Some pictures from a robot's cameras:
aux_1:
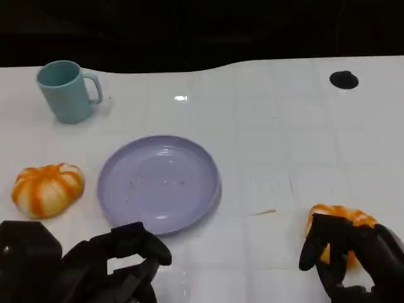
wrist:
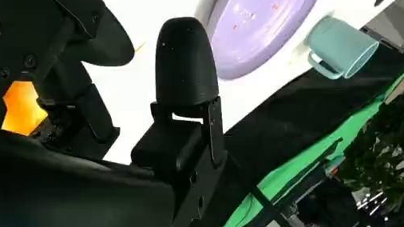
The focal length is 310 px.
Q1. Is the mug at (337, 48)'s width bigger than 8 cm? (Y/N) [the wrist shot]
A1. Y

